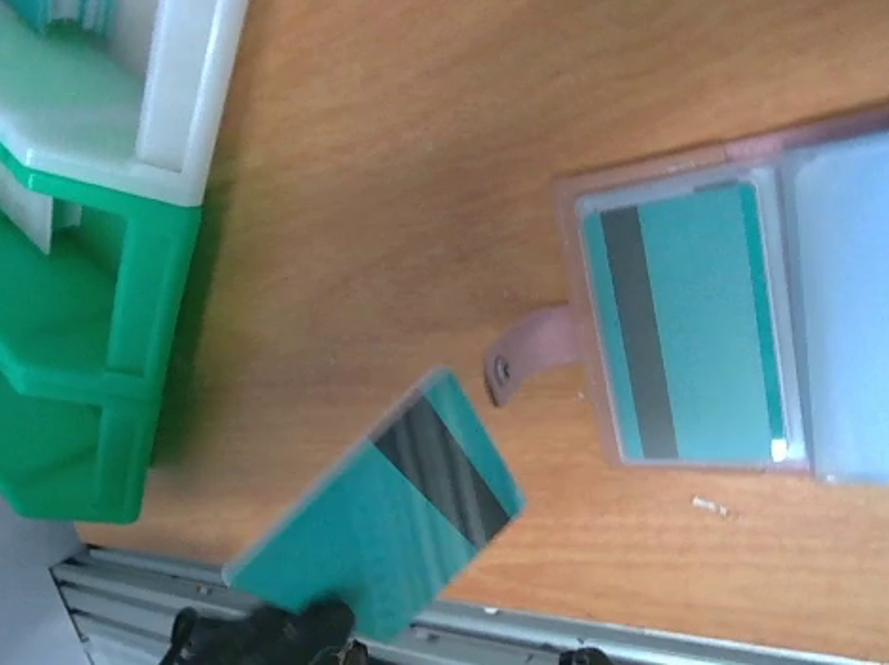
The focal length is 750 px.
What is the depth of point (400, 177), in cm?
28.6
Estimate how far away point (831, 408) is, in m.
0.21
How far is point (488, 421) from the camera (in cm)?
30.6
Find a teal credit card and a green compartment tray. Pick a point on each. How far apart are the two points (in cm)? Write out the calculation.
Teal credit card: at (421, 493), depth ≈ 15.5 cm
Green compartment tray: at (35, 351), depth ≈ 37.1 cm
Offset in the image plane ≈ 21.0 cm
Depth offset = 37.1 - 15.5 = 21.6 cm
Distance = √(offset in the image plane² + depth offset²) = √(21.0² + 21.6²) = 30.1 cm
